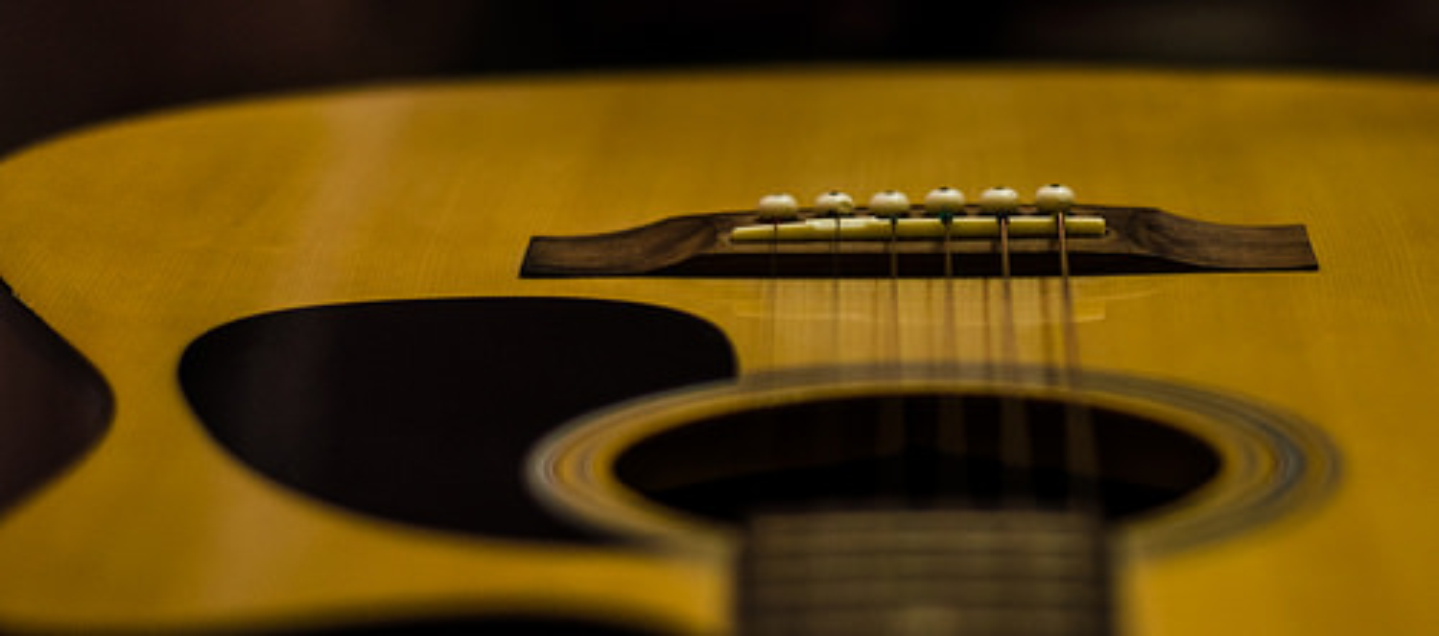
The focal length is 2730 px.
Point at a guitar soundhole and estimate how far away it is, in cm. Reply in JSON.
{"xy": [910, 459], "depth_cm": 46.3}
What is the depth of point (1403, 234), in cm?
54.0
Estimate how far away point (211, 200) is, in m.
0.583
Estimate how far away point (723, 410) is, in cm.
45.1
